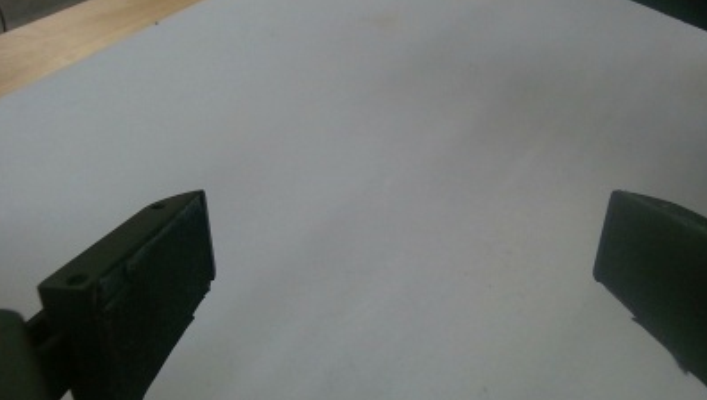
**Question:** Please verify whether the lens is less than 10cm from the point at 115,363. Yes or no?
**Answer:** yes

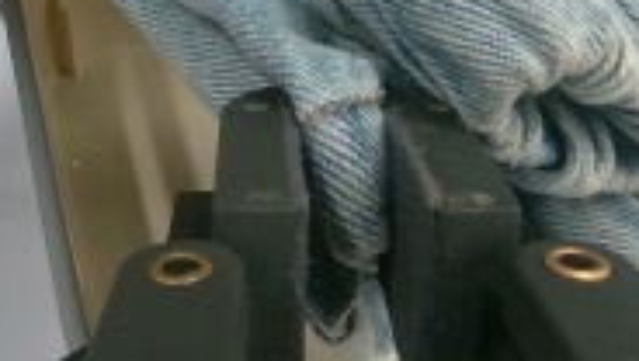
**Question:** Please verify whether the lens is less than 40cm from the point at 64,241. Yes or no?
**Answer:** yes

